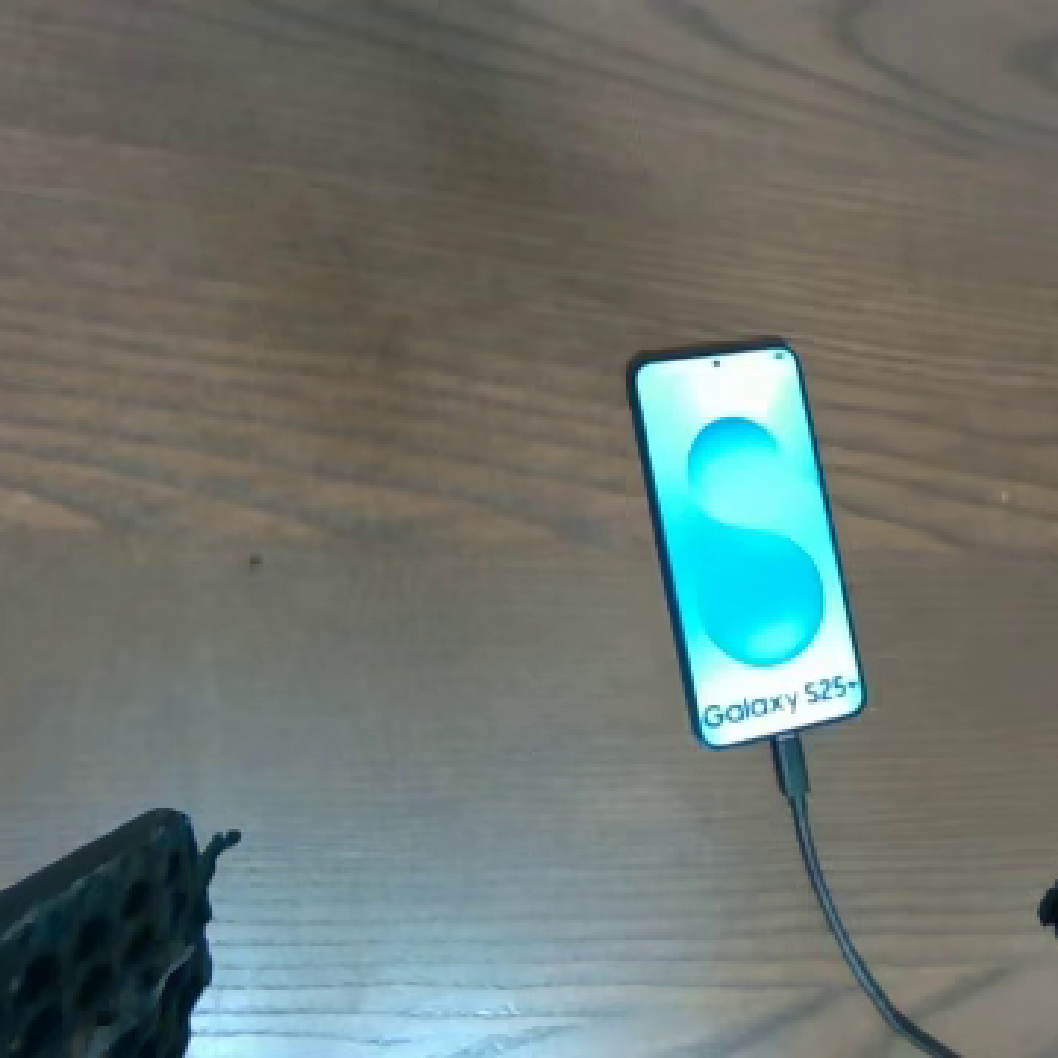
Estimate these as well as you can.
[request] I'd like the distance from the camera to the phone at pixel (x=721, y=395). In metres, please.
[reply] About 0.391 m
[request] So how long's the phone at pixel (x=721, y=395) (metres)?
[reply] About 0.158 m
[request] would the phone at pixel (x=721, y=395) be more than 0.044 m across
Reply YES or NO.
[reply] YES
